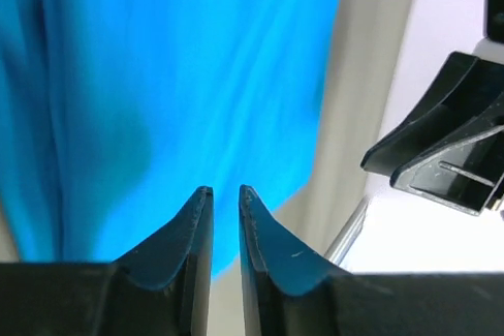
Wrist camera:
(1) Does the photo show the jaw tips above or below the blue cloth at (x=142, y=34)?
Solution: below
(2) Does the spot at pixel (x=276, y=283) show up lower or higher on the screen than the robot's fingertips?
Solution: lower
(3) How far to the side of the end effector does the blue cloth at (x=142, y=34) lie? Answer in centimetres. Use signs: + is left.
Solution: 2.9
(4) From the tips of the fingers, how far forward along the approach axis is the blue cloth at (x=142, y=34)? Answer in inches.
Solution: 1.4
